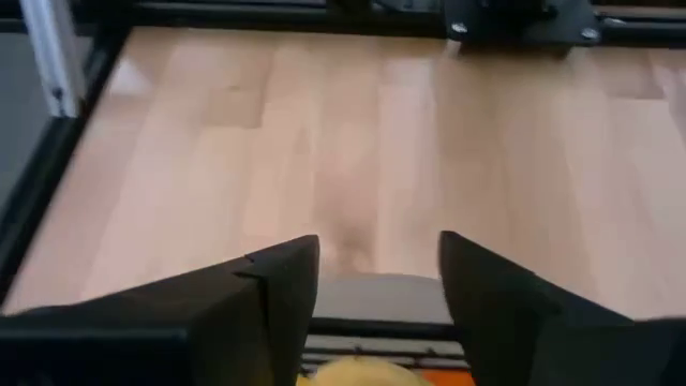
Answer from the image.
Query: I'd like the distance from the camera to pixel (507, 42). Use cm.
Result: 29.6 cm
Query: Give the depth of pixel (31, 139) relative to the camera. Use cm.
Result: 27.1 cm
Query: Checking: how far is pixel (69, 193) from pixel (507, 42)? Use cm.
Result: 37.2 cm
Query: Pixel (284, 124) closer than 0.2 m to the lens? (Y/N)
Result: N
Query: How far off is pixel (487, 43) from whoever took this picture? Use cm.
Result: 31.7 cm
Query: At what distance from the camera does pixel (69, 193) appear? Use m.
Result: 0.255 m
